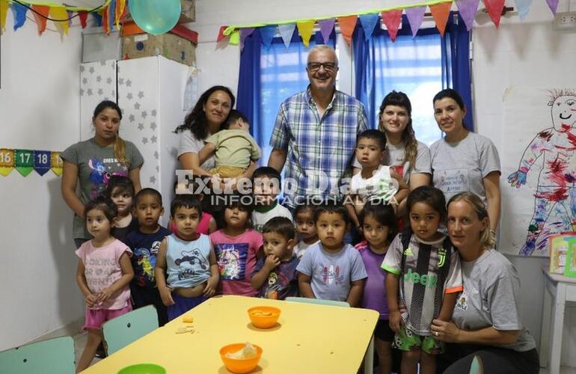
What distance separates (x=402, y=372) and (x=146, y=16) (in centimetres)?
223

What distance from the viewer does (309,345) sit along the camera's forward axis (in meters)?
1.44

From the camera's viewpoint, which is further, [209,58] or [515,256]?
[209,58]

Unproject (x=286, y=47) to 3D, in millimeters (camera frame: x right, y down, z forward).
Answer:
(-8, -1051, 3393)

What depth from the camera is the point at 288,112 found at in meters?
2.75

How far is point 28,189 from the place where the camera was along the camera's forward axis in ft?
10.0

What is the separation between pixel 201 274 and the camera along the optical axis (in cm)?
247

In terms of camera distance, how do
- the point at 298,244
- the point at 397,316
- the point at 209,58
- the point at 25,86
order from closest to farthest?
the point at 397,316, the point at 298,244, the point at 25,86, the point at 209,58

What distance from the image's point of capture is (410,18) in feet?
10.1

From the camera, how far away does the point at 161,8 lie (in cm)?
238

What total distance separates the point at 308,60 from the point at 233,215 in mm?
989

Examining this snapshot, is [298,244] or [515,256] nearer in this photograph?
[298,244]

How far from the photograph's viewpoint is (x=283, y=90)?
3.45 m

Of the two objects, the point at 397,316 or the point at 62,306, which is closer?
the point at 397,316

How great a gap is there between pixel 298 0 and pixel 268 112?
0.87 metres

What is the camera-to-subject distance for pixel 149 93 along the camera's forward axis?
10.6ft

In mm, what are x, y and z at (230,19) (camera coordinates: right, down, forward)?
(-459, -1324, 3568)

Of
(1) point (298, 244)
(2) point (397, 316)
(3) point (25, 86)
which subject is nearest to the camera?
(2) point (397, 316)

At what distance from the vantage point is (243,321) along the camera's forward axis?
5.46ft

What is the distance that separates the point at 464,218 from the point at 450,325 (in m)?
0.46

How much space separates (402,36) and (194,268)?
2150mm

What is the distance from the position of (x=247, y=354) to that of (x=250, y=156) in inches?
73.5

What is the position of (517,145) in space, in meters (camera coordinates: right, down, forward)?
(1.54, -0.28, 3.03)
